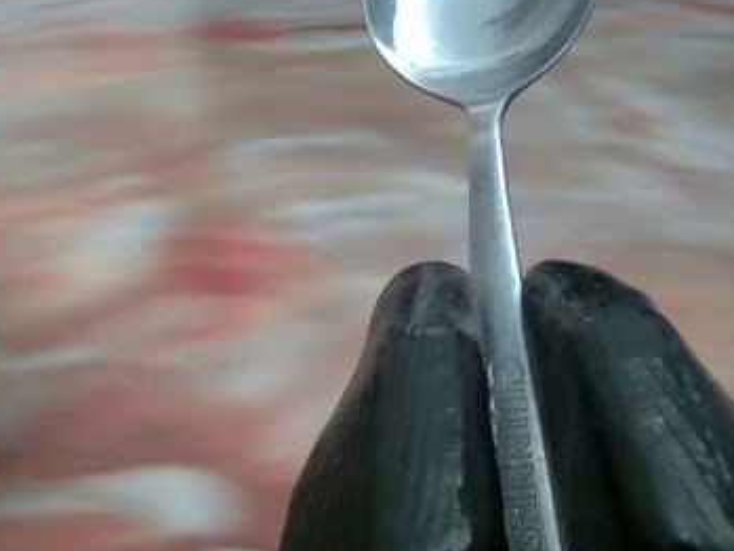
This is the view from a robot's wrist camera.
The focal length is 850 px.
<question>Is point (564, 520) or point (709, 194) the nearer one? Answer in a sentence.</question>
<answer>Point (564, 520) is closer to the camera.</answer>
<question>how far away is point (7, 116) from the camera in this shot
Round it. Tell me briefly.</question>
<answer>About 0.43 m.</answer>
<question>Determine whether point (316, 512) is located at a distance greater than 0.09 m from the camera.</question>
<answer>No</answer>
<question>What's the distance to point (194, 379) from the camera position? Round it. Tell me briefly.</question>
<answer>Roughly 0.25 m.</answer>
<question>Give the depth of point (202, 291) relative to the camera. Round it. Answer in a sentence.</question>
<answer>The camera is 0.29 m from point (202, 291).</answer>
<question>Please estimate how far point (564, 520) lies from point (316, 512). Round it. Answer in a sentence.</question>
<answer>It's about 0.02 m.</answer>
